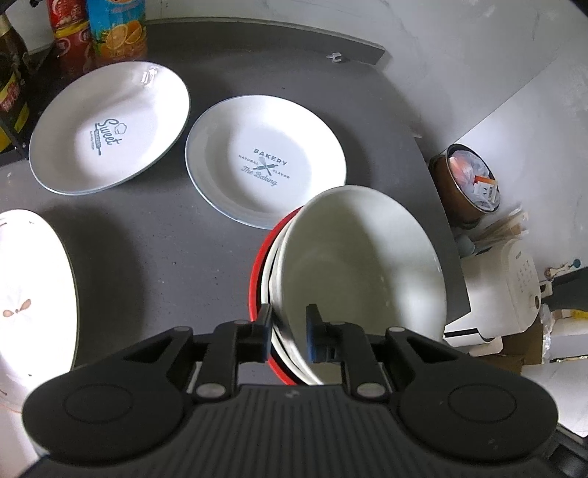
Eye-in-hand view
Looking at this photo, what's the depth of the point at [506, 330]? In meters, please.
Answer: 0.423
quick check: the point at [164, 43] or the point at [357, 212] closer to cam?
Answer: point at [357, 212]
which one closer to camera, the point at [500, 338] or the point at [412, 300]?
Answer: point at [412, 300]
